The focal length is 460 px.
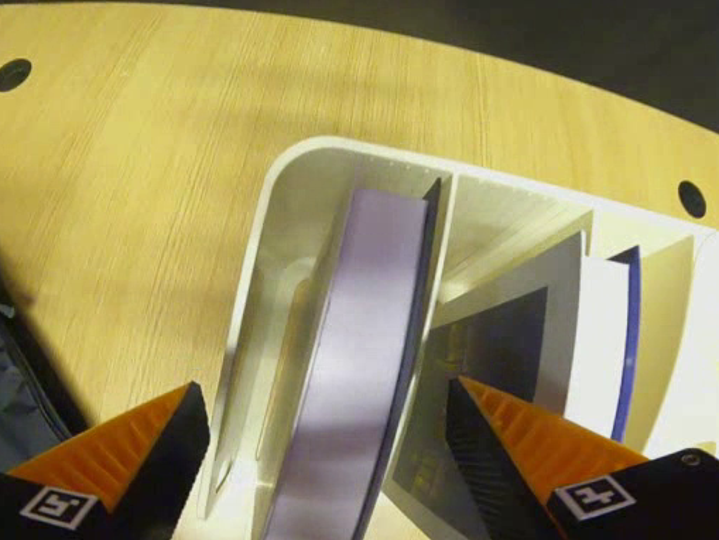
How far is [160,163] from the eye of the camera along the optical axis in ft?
1.228

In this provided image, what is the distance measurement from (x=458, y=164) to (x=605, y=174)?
0.338 m

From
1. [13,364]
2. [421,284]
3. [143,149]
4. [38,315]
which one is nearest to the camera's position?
[421,284]

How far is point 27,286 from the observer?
1.071 feet

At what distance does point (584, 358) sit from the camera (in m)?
0.144

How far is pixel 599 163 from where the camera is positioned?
453 mm

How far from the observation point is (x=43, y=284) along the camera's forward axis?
1.081 feet

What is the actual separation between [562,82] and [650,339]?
391 mm

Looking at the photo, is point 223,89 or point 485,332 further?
point 223,89

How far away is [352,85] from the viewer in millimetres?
429

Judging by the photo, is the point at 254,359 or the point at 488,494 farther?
the point at 254,359

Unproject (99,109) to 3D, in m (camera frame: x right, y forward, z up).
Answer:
(-0.263, 0.380, 0.179)

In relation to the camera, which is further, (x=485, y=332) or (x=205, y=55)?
(x=205, y=55)

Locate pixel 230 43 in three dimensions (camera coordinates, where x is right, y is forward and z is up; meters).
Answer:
(-0.137, 0.422, 0.277)

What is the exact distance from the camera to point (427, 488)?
0.697 feet

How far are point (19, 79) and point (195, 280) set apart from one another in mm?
365

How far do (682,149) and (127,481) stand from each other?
682mm

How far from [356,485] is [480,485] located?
0.123 feet

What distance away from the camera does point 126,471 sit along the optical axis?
90 millimetres

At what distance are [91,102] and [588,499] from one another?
1.674 feet

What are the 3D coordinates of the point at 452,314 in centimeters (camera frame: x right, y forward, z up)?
(5.8, 27.7, -3.2)

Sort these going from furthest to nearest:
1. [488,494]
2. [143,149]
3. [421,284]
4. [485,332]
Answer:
[143,149] → [485,332] → [421,284] → [488,494]

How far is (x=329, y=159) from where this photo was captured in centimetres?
21.0
